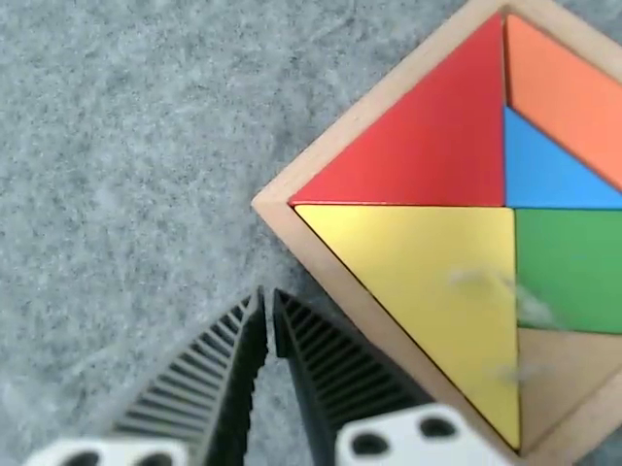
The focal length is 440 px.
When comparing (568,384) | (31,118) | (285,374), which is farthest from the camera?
(31,118)

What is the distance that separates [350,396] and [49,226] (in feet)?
0.458

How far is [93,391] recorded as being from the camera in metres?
0.153

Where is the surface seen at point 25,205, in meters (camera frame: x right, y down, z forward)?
(-0.111, -0.014, 0.171)

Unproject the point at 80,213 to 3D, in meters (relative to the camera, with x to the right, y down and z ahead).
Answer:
(-0.087, -0.011, 0.165)

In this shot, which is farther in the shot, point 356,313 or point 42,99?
point 42,99

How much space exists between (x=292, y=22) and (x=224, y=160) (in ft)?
0.181

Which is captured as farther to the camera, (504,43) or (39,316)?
(39,316)

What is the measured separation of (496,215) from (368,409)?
0.076 metres

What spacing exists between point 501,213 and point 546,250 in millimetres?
16

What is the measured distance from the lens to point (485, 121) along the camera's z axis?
0.135m

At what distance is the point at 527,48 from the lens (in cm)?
13.5

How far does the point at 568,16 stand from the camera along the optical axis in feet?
0.438

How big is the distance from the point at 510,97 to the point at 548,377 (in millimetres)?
83

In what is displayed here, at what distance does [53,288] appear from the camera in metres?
0.162

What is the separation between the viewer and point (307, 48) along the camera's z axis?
15.4 cm

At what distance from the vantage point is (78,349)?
157 millimetres

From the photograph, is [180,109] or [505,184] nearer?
[505,184]

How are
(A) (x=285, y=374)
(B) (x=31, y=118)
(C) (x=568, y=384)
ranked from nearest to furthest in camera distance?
(C) (x=568, y=384) → (A) (x=285, y=374) → (B) (x=31, y=118)

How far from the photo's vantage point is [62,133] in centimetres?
17.3

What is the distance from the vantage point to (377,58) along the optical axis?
147 millimetres

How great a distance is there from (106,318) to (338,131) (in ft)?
0.343

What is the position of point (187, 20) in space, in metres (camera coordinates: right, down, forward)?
(-0.048, -0.084, 0.167)
